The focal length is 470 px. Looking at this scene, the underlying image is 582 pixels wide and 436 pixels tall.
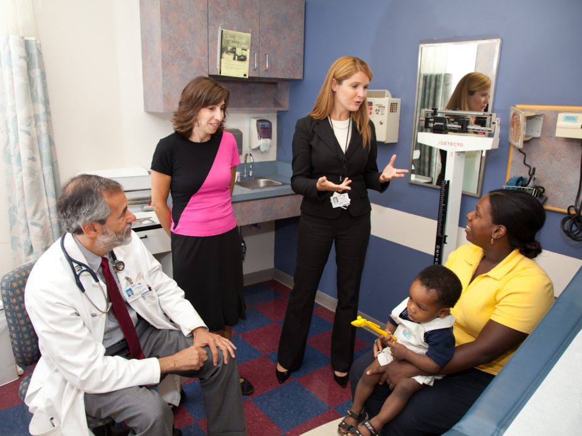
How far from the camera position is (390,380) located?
175 centimetres

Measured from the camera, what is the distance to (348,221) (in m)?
2.45

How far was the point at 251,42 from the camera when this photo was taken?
3.26 meters

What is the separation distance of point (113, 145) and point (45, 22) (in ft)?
2.76

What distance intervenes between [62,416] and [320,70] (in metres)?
2.75

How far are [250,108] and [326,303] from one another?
1.64 metres

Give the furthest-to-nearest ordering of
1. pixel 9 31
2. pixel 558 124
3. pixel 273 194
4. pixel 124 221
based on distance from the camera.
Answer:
pixel 273 194
pixel 9 31
pixel 558 124
pixel 124 221

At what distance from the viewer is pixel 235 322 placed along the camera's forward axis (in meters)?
2.49

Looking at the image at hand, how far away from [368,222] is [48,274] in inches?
61.8

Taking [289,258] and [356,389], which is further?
[289,258]

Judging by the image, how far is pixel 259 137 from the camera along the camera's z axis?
3.74 m

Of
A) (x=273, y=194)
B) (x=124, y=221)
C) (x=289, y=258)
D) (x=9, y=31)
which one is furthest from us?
(x=289, y=258)

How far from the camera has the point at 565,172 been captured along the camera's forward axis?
2.22 m

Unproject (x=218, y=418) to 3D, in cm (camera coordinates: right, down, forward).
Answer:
(-29, 80, 184)

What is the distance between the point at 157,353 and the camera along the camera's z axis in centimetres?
188

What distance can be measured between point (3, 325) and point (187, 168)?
1351 millimetres

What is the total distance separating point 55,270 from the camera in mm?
1537

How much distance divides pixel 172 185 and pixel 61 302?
0.91 metres

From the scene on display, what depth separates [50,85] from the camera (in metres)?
2.86

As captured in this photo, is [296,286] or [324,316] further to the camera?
[324,316]

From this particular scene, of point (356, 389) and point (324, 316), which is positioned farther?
point (324, 316)

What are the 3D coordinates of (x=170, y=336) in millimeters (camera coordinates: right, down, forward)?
(-500, 491, 1918)

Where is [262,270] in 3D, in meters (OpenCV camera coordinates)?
(-0.26, 0.46, 4.13)
